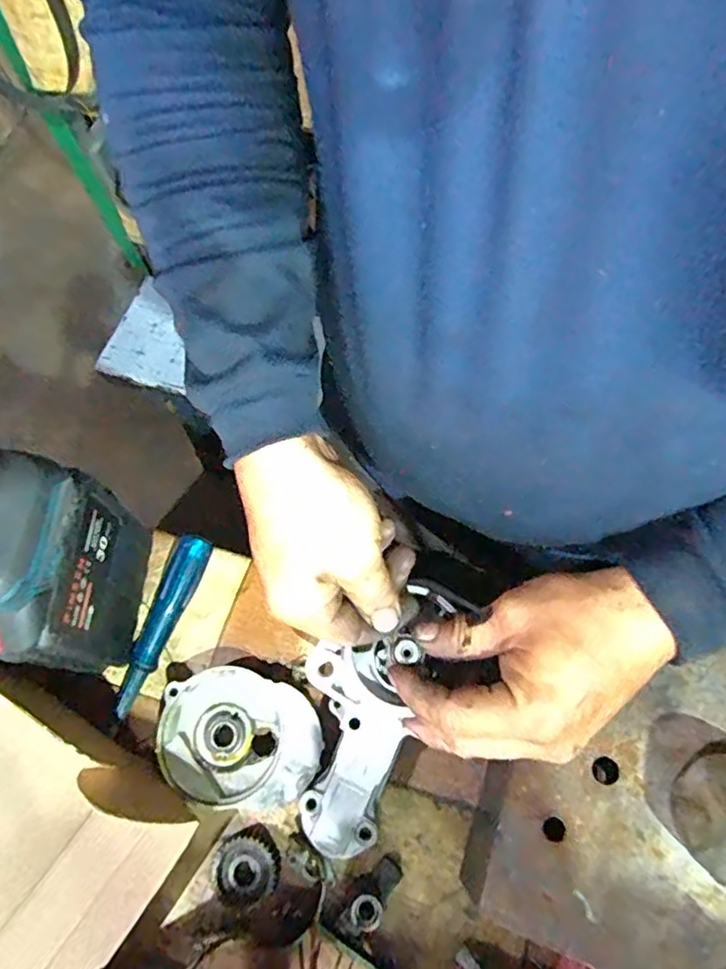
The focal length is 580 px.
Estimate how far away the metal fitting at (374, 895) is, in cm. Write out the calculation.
Edge pixels: (391, 853), (351, 937)
Actual size: about 6.0 cm
Size in pixels = sqrt((391 - 351)^2 + (937 - 853)^2) = 93 px
Distance from the camera = focal length * actual size / size in pixels = 580 * 6.0 / 93 = 37.4 cm
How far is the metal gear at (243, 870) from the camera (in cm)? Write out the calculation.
Edge pixels: (247, 826), (247, 906)
Actual size: about 5.2 cm
Size in pixels = 906 - 826 = 80 px
Distance from the camera = focal length * actual size / size in pixels = 580 * 5.2 / 80 = 37.7 cm
